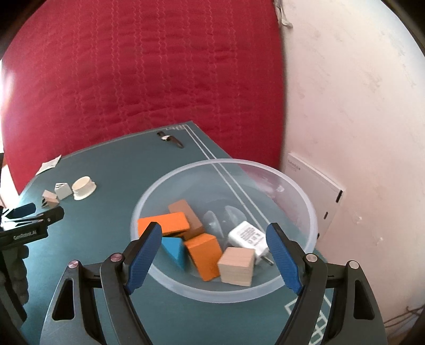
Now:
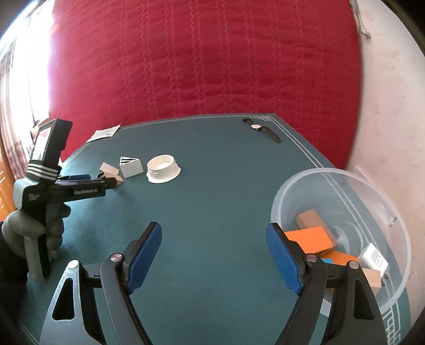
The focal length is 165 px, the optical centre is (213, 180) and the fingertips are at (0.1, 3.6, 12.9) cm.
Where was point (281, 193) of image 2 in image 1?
[151, 189]
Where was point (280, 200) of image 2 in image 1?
[145, 196]
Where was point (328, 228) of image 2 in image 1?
[195, 213]
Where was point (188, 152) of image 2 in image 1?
[107, 171]
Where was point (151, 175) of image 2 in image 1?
[75, 194]
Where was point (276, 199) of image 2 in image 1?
[143, 196]
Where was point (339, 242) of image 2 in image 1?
[211, 225]
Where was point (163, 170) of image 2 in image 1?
[82, 189]
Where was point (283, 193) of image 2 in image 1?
[152, 189]
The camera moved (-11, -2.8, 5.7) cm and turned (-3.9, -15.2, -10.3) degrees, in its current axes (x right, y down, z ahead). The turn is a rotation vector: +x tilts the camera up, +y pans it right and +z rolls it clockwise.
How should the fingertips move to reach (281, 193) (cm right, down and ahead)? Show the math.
In image 1: (151, 189)
Lens distortion: too large to triangulate
Depth by eye ≈ 18.4 cm
Right of the camera ≈ 8.2 cm
Down from the camera ≈ 1.5 cm
From the fingertips = (right, down, depth) - fingertips = (8.2, 1.5, 18.4) - (0.1, 3.6, 12.9) = (8.1, -2.1, 5.5) cm
Would closing now pinch that exact spot? no
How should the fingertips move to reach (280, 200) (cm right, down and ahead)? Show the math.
In image 1: (145, 196)
Lens distortion: too large to triangulate
Depth by eye ≈ 17.4 cm
Right of the camera ≈ 7.6 cm
Down from the camera ≈ 2.2 cm
From the fingertips = (right, down, depth) - fingertips = (7.6, 2.2, 17.4) - (0.1, 3.6, 12.9) = (7.5, -1.4, 4.5) cm
Would closing now pinch that exact spot? no
